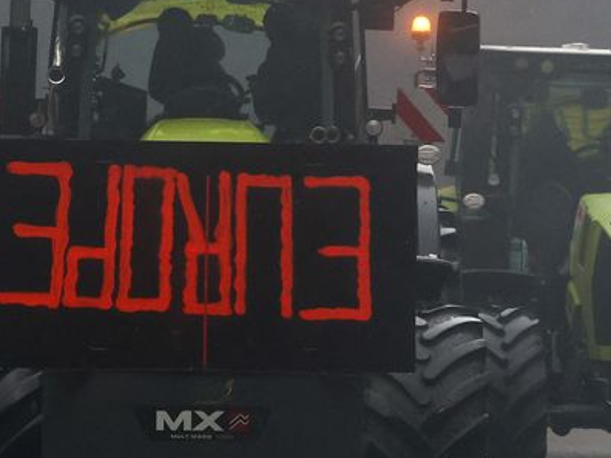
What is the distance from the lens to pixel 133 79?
13.4m

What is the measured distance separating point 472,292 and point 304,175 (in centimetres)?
591

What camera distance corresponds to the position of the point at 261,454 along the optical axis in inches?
446

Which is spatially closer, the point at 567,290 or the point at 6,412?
the point at 6,412

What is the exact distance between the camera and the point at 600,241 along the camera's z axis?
1681cm

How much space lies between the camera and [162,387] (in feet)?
37.2

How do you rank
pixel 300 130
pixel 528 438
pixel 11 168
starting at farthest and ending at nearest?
pixel 528 438 → pixel 300 130 → pixel 11 168

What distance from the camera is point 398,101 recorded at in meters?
17.5

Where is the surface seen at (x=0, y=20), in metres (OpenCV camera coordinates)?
(-4.56, -3.12, 41.89)

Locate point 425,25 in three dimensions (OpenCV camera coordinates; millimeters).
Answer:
(890, -1516, 20975)

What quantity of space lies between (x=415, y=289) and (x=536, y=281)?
5.80 m

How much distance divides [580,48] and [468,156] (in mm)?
1007

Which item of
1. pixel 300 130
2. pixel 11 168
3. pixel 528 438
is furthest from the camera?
pixel 528 438

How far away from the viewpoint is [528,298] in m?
17.1

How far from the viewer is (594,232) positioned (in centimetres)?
1692

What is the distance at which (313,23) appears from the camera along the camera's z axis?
13439mm

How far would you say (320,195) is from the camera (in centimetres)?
1132

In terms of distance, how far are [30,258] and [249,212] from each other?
90 centimetres

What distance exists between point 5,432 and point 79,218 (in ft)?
3.07

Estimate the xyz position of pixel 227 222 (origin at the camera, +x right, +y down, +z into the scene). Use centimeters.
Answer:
(-31, -3, 1129)

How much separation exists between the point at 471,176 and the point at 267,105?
16.8ft

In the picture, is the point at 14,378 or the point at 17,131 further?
the point at 17,131

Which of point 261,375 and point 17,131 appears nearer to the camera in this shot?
point 261,375
